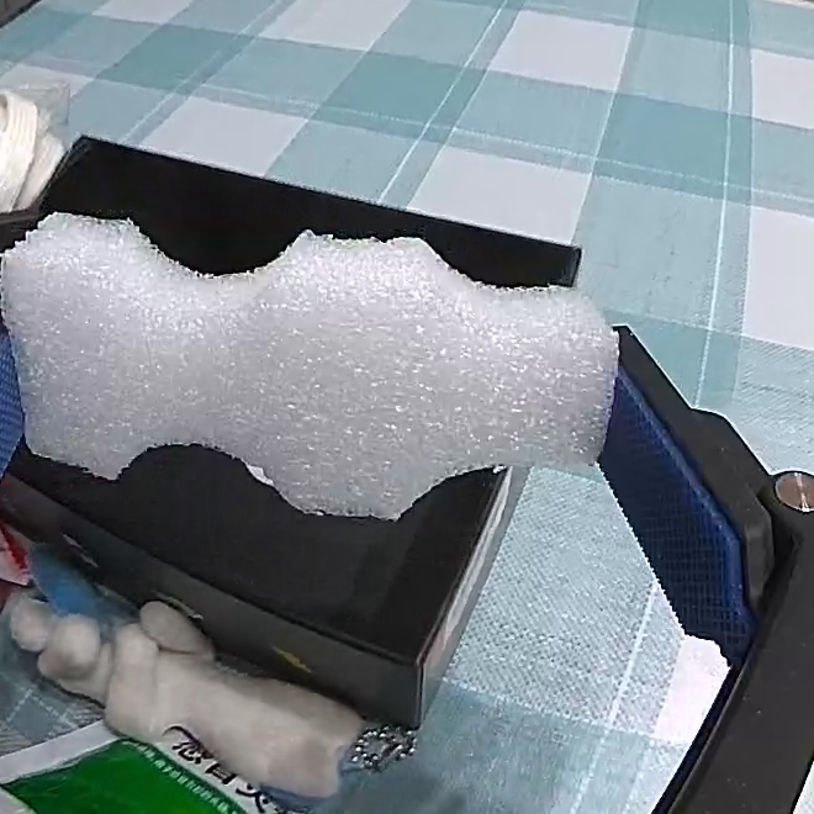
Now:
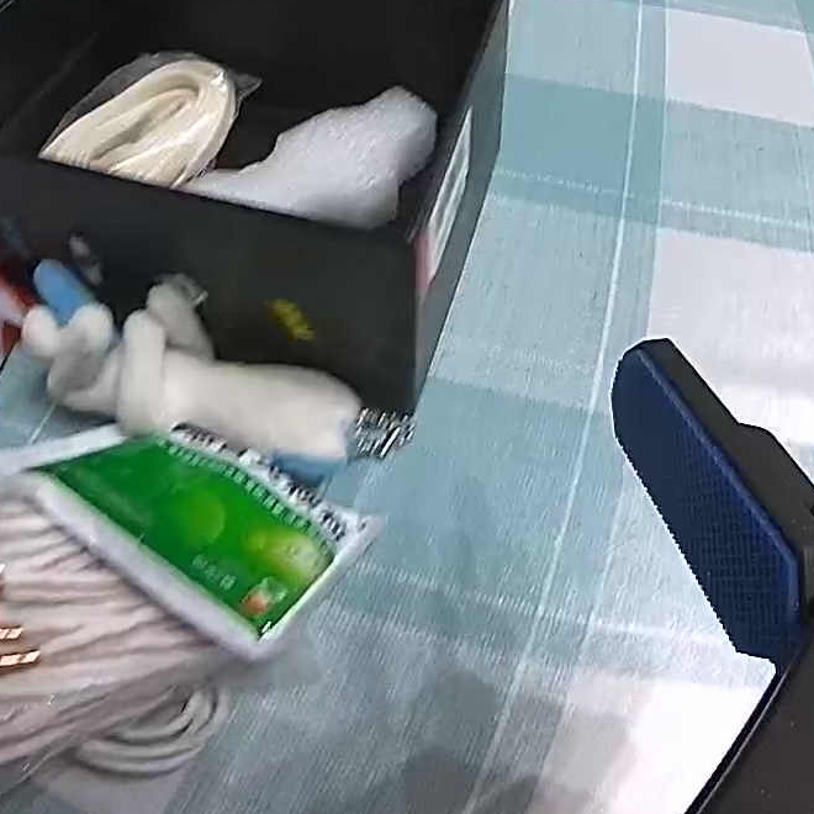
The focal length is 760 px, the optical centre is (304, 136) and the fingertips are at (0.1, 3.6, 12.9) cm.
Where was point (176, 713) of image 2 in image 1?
out of view
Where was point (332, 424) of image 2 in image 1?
[327, 755]
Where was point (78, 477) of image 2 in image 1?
[57, 800]
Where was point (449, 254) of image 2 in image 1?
[475, 587]
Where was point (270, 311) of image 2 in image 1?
[271, 649]
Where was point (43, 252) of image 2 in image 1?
[39, 532]
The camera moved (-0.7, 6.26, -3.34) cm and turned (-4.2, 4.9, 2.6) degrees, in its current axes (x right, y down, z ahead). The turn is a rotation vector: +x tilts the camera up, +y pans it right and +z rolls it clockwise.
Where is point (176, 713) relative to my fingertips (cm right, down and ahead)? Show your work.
Match in image 1: out of view, so can't triangulate
Estimated depth ≈ 13.2 cm
Right of the camera ≈ -2.9 cm
Down from the camera ≈ 12.9 cm
From the fingertips = (right, down, depth) - fingertips = (-2.9, 12.9, 13.2) - (0.1, 3.6, 12.9) = (-3.0, 9.3, 0.3) cm
Between the fingers? no
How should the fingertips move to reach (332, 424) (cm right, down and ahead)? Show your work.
Match in image 1: (327, 755)
Lens distortion: too large to triangulate
Estimated depth ≈ 17.7 cm
Right of the camera ≈ 0.7 cm
Down from the camera ≈ 7.1 cm
From the fingertips = (right, down, depth) - fingertips = (0.7, 7.1, 17.7) - (0.1, 3.6, 12.9) = (0.6, 3.5, 4.8) cm
Between the fingers? no
